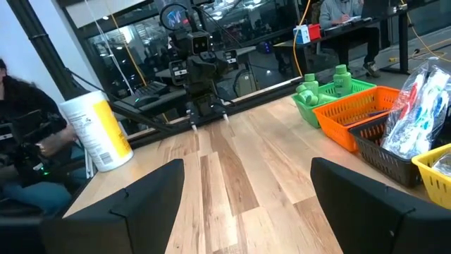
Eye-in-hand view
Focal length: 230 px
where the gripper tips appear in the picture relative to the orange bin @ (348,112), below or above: below
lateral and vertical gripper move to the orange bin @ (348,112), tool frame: right by 23.1 cm; down by 8.1 cm
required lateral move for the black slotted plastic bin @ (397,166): right
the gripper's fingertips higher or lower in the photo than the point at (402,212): higher
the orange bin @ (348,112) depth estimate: 46.6 cm
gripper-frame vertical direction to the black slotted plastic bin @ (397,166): down
